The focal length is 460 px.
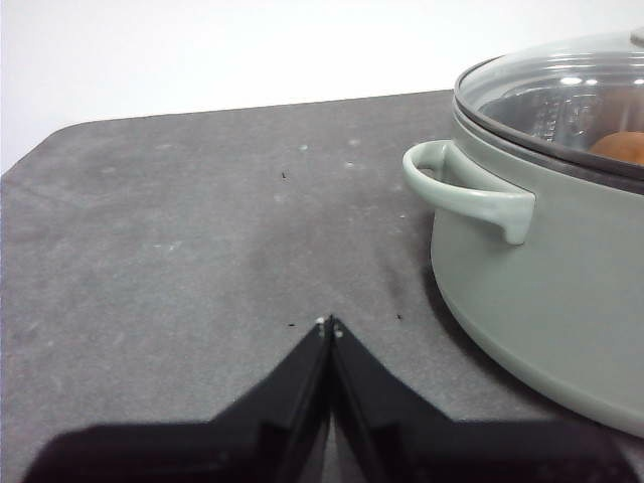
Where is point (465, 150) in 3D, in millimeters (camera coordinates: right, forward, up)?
(67, 226, 45)

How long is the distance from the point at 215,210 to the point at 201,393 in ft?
0.717

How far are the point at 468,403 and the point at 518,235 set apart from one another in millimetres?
101

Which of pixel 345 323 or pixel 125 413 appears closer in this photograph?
pixel 125 413

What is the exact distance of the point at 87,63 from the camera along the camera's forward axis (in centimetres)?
66.7

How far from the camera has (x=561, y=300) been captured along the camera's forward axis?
191 millimetres

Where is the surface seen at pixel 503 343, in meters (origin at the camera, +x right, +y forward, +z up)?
(0.085, 0.224, -0.050)

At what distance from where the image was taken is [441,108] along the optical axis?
2.202 ft

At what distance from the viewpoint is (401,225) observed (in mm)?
399

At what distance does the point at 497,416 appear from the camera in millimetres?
237

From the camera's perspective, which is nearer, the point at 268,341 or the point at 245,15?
the point at 268,341

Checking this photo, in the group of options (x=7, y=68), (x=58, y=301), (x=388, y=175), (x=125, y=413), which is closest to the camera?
(x=125, y=413)

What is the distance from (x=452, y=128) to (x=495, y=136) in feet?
0.158

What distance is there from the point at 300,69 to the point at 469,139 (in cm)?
54.3

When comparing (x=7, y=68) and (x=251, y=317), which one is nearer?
(x=251, y=317)

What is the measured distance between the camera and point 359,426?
0.080 meters

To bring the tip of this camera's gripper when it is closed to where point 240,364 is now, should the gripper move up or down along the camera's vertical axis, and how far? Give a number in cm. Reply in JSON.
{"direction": "down", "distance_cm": 4.7}

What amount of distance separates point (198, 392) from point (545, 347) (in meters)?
0.183

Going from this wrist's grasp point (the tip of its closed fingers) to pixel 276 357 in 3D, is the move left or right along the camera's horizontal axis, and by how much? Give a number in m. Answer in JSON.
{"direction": "left", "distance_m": 0.032}

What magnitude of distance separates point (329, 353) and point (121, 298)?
0.898 ft

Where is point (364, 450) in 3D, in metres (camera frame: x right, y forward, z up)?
(0.006, 0.076, -0.034)

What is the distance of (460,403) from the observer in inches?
9.62

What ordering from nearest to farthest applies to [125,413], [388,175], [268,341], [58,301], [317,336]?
1. [317,336]
2. [125,413]
3. [268,341]
4. [58,301]
5. [388,175]

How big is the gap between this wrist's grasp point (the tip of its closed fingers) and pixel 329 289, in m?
0.197

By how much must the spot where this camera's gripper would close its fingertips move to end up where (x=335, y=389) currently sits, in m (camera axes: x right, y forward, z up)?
(0.002, -0.026, -0.008)

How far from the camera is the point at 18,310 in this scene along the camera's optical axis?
329mm

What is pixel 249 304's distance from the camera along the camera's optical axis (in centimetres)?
32.0
